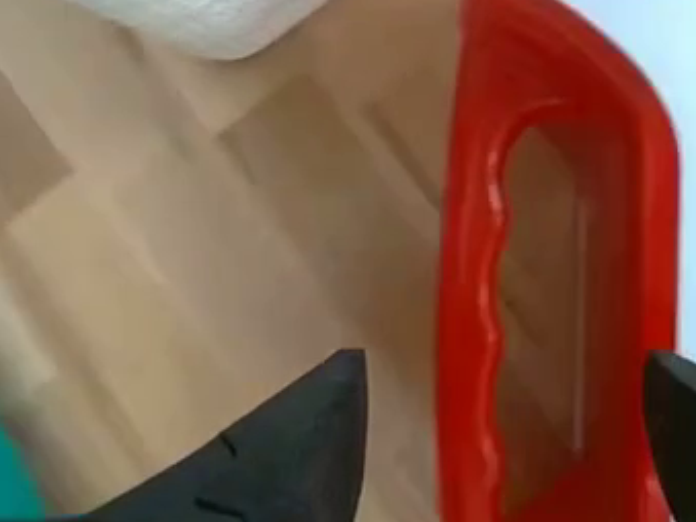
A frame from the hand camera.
**Question:** How far is the point at <553, 17> away from the point at <3, 294>? Measure in centimetres. Answer in a sentence.
**Answer:** Taking depth into account, the point at <553, 17> and the point at <3, 294> are 20.1 cm apart.

**Question:** Which has more distance from the camera: the point at <237, 348> or the point at <553, 17>? Answer in a sentence.
**Answer:** For the point at <553, 17> versus the point at <237, 348>, the deeper object is the point at <237, 348>.

**Question:** Work out how far the point at <417, 360> is from the camera's viewpoint. Measure in centimetres. Answer in a sentence.
**Answer:** The distance from the camera to the point at <417, 360> comes out to 21.8 cm.

**Question:** depth of the point at <456, 317>
Measure in centimetres. Answer in a sentence.
**Answer:** The depth of the point at <456, 317> is 14.0 cm.

